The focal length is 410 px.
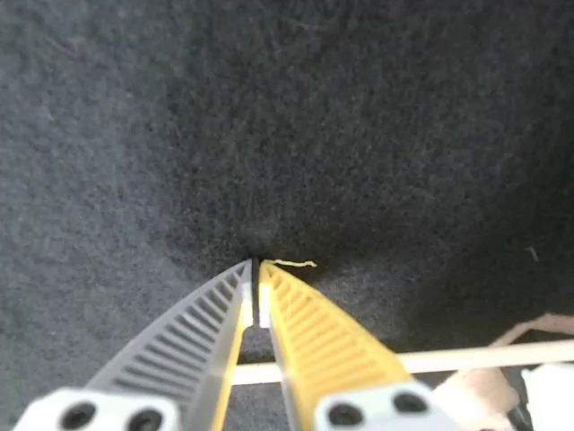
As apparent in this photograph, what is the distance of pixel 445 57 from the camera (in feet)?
0.35

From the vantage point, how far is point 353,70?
0.353 feet

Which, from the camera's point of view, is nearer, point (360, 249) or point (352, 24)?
point (352, 24)

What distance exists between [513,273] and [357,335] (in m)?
0.08

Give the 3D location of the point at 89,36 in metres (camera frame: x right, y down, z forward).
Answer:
(-0.046, -0.043, 0.101)

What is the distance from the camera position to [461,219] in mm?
132

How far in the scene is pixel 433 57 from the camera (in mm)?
106

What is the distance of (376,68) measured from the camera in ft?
0.35

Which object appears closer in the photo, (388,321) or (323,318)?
(323,318)

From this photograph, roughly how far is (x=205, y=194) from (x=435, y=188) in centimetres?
7.1

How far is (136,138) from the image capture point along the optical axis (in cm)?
11.5

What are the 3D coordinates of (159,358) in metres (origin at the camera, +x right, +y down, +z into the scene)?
(-0.025, 0.031, 0.086)

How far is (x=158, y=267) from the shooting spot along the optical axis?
13.9 cm

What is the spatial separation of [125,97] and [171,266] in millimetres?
58

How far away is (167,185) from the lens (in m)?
0.12

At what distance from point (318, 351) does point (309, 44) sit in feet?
0.24

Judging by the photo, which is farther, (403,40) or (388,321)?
(388,321)

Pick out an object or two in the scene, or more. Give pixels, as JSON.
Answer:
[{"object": "short yellow thread", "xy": [294, 263]}]
